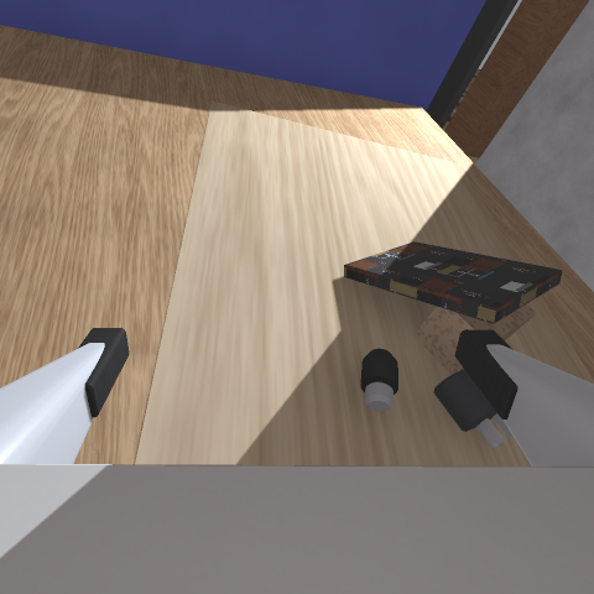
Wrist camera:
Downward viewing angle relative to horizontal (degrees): 44 deg
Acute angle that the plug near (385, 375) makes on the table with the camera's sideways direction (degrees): 80 deg
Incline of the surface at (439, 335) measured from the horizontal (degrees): 90 deg
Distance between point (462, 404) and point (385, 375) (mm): 54mm
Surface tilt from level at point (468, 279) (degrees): 31 deg
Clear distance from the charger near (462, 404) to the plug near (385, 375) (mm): 29mm
